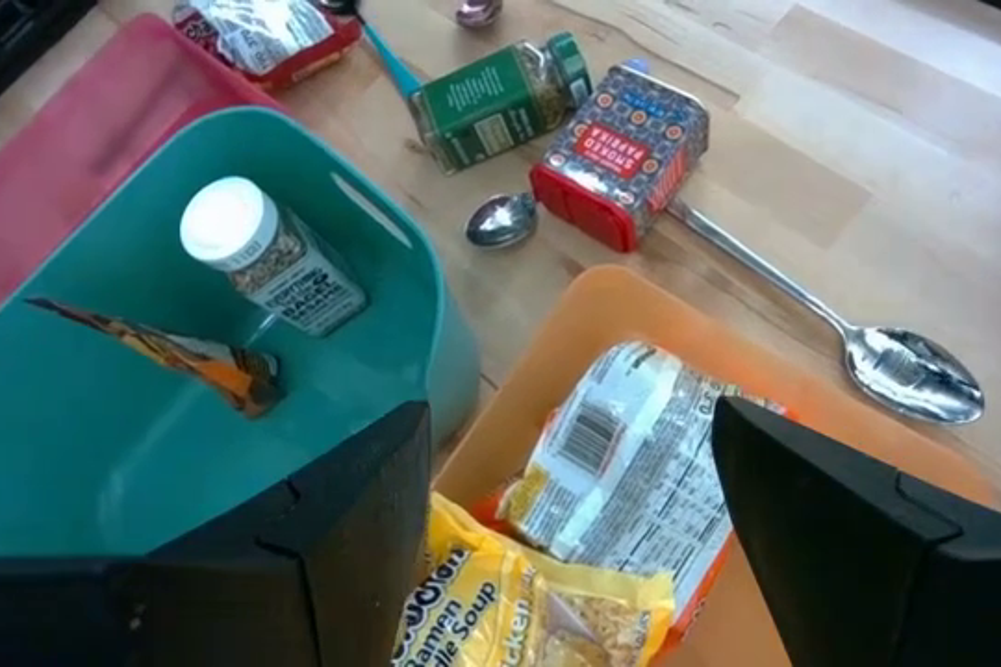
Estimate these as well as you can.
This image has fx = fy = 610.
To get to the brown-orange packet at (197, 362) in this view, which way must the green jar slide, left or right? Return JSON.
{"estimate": "left"}
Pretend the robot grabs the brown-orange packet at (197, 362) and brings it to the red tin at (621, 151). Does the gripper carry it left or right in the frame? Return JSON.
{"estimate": "right"}
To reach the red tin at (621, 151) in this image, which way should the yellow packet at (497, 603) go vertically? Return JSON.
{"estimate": "up"}
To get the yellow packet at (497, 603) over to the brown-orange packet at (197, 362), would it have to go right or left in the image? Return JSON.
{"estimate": "left"}
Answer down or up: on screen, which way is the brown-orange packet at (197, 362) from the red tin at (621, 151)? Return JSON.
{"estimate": "down"}
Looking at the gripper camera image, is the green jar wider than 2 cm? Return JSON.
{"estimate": true}
